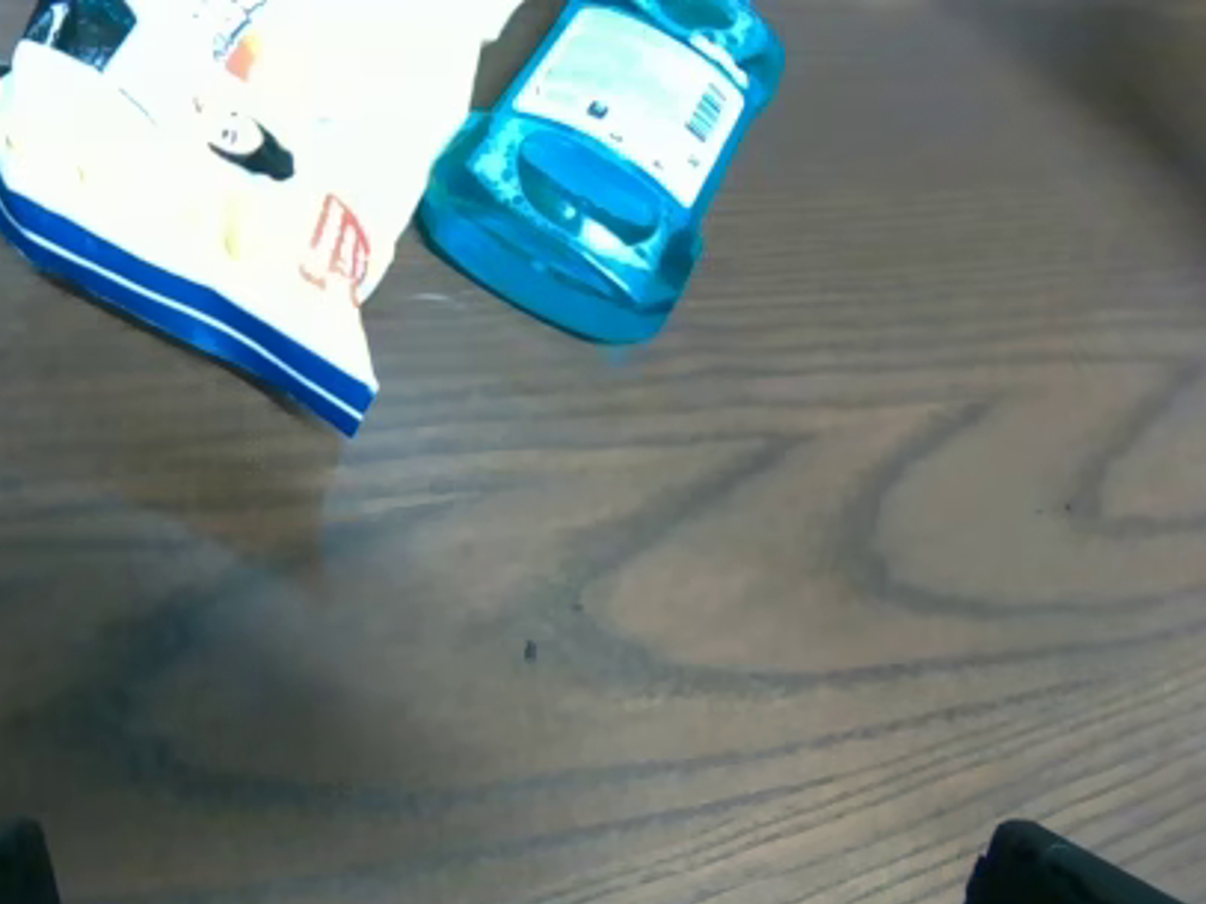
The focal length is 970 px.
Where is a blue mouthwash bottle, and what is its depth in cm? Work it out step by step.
Pixel: (576, 176)
Edge pixels: (509, 92), (713, 194)
Size in the image = sqrt((713 - 509)^2 + (194 - 92)^2) = 228 px
Real size ≈ 6.4 cm
Distance from the camera = focal length * real size / size in the image = 970 * 6.4 / 228 = 27.2 cm
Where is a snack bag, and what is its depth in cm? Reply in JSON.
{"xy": [194, 146], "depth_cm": 20.4}
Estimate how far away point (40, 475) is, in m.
0.218
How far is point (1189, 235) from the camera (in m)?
0.394
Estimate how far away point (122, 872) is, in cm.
19.4
